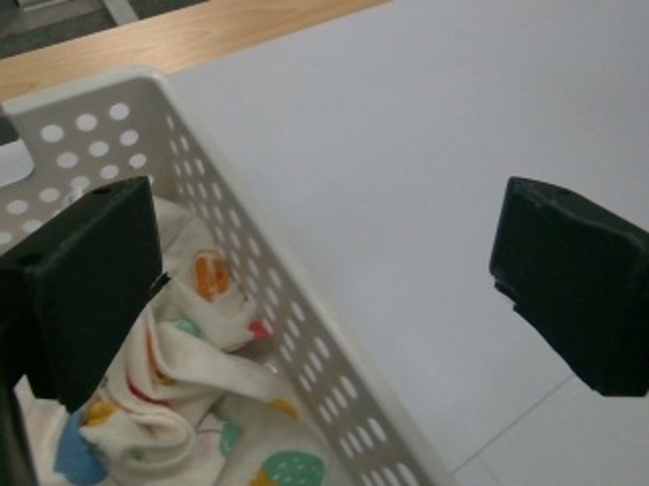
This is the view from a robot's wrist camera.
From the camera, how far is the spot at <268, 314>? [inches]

7.2 in or so.

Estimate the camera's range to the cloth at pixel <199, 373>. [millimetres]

160 mm or so.

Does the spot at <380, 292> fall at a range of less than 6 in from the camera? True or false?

False

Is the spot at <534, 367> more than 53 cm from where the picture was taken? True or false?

False

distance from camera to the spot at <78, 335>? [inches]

Estimated at 2.8 in.

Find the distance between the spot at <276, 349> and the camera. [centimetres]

The camera is 19.7 cm from the spot at <276, 349>.

